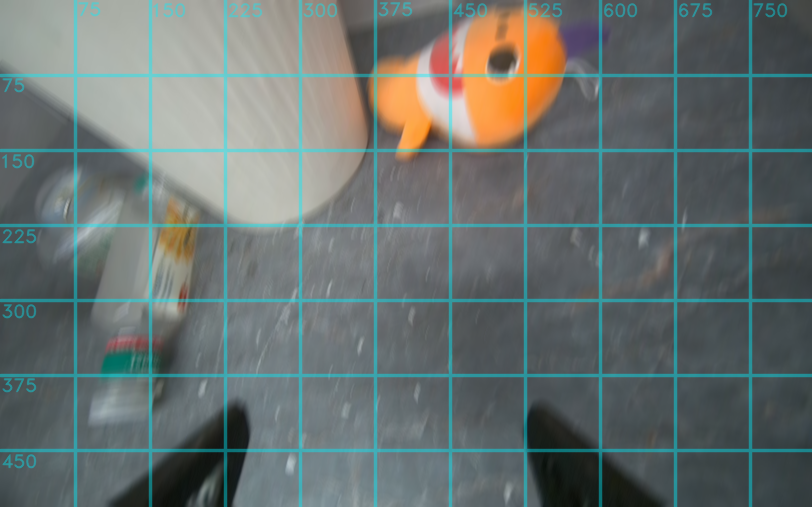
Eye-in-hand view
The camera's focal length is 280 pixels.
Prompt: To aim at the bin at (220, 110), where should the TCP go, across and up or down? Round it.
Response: left by 11 cm, then up by 8 cm

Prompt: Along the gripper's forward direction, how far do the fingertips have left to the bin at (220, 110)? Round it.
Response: 15 cm

